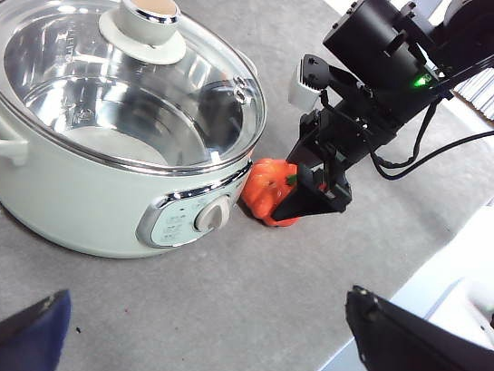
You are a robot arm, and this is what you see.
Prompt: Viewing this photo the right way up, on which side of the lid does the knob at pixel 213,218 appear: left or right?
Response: Right.

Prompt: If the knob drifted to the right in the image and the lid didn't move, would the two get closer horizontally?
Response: No.

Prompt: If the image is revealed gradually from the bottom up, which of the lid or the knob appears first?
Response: The knob.

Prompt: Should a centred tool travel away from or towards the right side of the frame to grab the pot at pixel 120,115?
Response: Away from.

